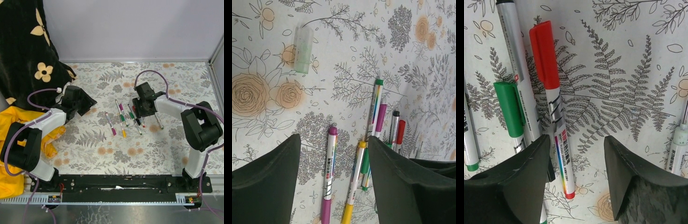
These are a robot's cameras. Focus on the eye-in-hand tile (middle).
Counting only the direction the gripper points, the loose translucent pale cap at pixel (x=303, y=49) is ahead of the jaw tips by 8.7 cm.
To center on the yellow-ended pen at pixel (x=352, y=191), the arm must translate right.
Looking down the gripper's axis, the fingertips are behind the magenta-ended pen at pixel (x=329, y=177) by 2.2 cm.
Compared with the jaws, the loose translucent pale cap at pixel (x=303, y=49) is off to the left.
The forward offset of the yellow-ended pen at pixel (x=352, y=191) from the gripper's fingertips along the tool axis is 2.2 cm.
